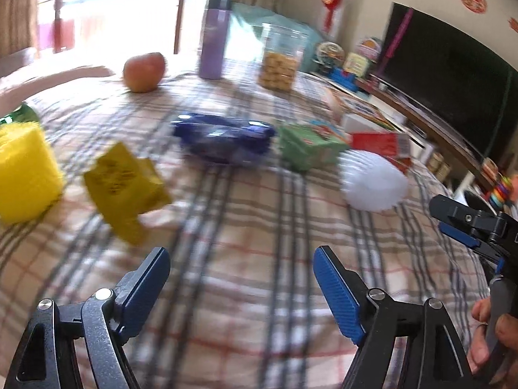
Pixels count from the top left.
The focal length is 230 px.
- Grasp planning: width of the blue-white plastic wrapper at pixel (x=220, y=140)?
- 4.6 centimeters.
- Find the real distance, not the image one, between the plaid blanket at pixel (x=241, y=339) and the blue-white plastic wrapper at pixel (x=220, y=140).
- 16.1 centimeters.
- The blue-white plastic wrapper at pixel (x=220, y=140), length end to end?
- 9.3 centimeters.
